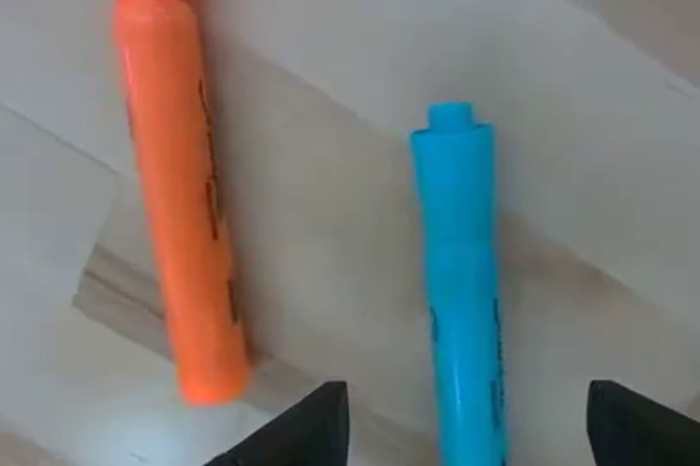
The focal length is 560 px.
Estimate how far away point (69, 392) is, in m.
0.170
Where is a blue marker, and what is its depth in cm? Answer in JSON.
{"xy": [453, 145], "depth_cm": 11.5}
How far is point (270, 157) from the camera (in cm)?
13.5
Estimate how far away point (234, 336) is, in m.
0.141
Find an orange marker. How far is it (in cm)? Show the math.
Location: (155, 16)
Opposite edges: (146, 200), (217, 189)
Span in pixels = sqrt((217 - 146)**2 + (200 - 189)**2) = 72 px
True span ~ 1.6 cm
Distance = focal length * true span / span in pixels = 560 * 1.6 / 72 = 12.4 cm
